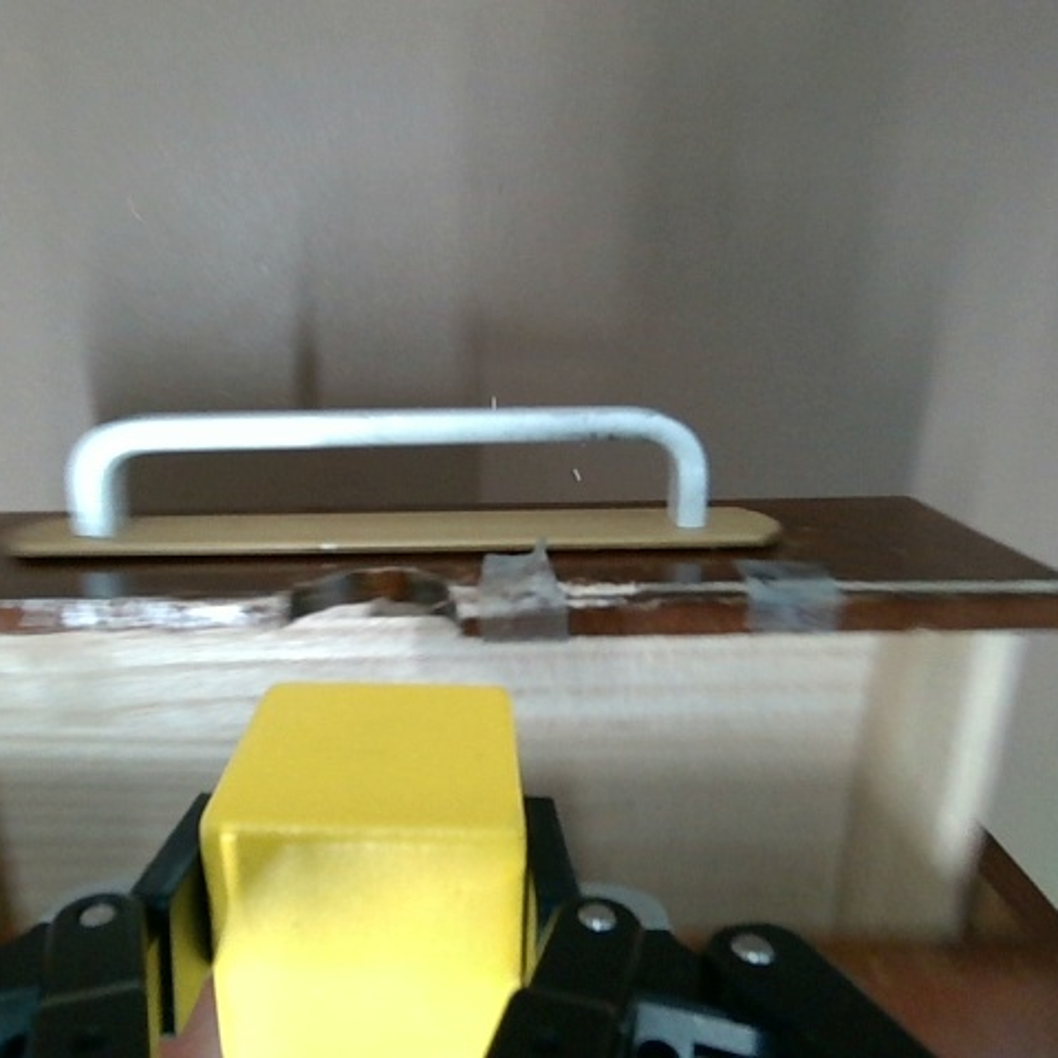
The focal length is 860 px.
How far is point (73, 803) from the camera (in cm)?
30.2
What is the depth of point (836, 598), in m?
0.184
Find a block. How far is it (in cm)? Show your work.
Position in the image: (362, 869)
Endpoints: (206, 870), (527, 870)
Apparent size = 527 - 206 = 321 px
Actual size: about 4.9 cm
Depth = focal length * actual size / apparent size = 860 * 4.9 / 321 = 13.1 cm
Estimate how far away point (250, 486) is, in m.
0.385
